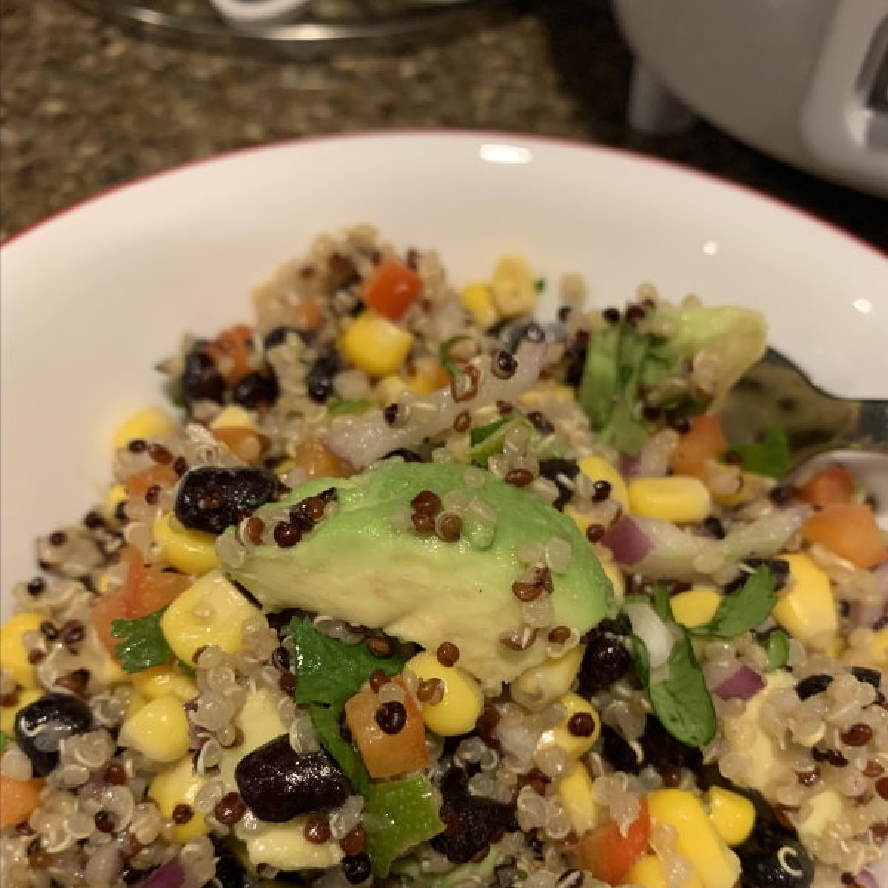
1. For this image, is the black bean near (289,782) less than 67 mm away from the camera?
no
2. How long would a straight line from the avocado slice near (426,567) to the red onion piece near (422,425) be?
about 27 mm
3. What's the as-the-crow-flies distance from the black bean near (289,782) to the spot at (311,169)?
about 94 mm
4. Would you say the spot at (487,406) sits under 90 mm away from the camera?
no
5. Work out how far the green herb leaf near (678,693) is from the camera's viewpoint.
about 162 mm
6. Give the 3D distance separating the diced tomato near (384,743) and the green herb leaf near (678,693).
about 38 mm
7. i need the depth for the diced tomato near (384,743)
about 147 mm
